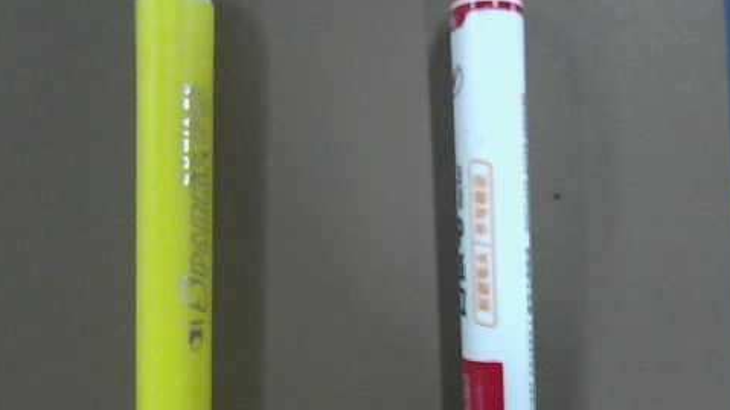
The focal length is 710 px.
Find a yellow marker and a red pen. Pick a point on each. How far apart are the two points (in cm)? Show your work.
Yellow marker: pixel (176, 17), depth: about 14.5 cm
Red pen: pixel (488, 6), depth: about 14.0 cm
Offset in the image plane: about 6.4 cm
Depth offset = 14.5 - 14.0 = 0.5 cm
Total distance = sqrt(offset in the image plane^2 + depth offset^2) = sqrt(6.4^2 + 0.5^2) = 6.4 cm
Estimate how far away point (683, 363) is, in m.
0.16
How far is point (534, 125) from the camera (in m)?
0.16
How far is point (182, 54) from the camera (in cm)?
14.6
